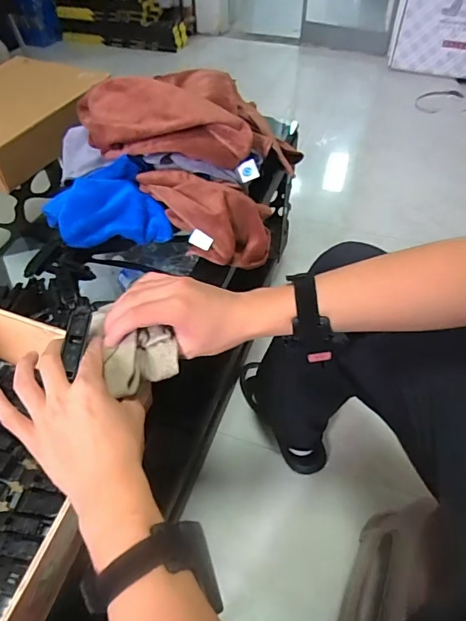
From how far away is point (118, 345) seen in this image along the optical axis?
1.373 feet

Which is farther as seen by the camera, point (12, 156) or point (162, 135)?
point (12, 156)

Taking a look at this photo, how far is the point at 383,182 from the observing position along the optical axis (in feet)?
6.051

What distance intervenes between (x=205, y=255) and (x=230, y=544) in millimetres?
557

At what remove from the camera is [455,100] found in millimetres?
2299

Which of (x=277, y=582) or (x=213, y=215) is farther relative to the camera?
(x=277, y=582)

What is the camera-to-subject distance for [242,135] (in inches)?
27.61

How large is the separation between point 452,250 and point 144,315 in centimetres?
28.5

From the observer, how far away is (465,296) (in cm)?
39.1

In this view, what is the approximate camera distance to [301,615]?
0.767 metres

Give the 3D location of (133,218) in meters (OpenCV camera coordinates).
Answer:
(-0.155, -0.143, 0.689)

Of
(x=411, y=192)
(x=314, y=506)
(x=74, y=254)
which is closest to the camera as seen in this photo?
(x=74, y=254)

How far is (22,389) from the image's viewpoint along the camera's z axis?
1.226 feet

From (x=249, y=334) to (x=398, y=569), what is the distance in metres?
0.417

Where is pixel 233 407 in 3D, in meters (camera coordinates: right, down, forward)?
(0.001, 0.225, 1.024)

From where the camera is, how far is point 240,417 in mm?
1012

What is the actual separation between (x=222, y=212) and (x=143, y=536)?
0.476 m

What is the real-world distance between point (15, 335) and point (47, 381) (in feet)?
0.594

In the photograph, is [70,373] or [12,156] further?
[12,156]

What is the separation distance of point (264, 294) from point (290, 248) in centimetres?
106.0

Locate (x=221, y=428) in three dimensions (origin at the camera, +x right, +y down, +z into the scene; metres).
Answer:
(-0.025, 0.265, 0.992)

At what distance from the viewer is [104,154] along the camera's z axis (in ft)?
2.385

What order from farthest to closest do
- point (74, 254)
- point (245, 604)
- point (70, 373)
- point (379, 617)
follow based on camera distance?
point (245, 604) > point (74, 254) > point (379, 617) > point (70, 373)
